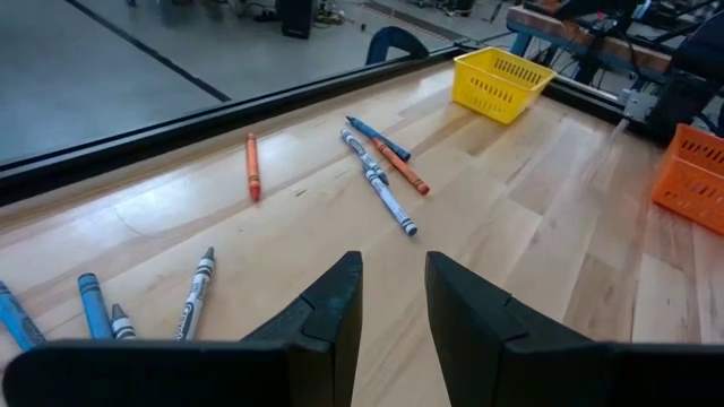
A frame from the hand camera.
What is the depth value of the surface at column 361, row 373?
About 19.5cm.
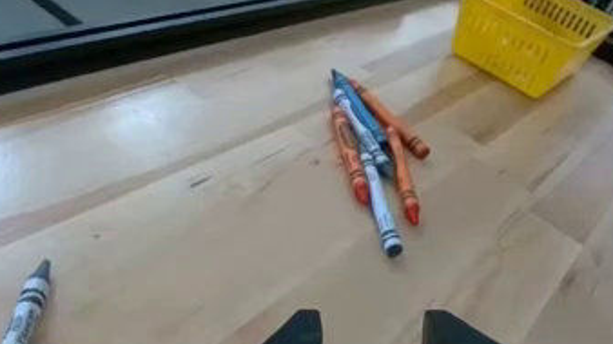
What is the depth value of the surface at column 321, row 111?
About 38.9cm.
